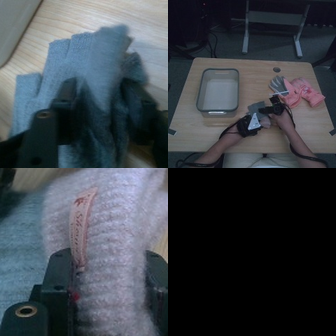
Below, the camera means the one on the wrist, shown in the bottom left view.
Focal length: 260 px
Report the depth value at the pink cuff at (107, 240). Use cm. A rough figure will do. 9 cm, roughly.
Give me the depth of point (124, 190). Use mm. 97 mm.
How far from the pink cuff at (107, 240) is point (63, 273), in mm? My estimate is 20 mm.
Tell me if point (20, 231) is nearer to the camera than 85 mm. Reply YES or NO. NO.
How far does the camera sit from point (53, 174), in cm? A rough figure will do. Estimated at 19 cm.
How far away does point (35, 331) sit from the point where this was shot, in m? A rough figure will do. Depth: 0.06 m.
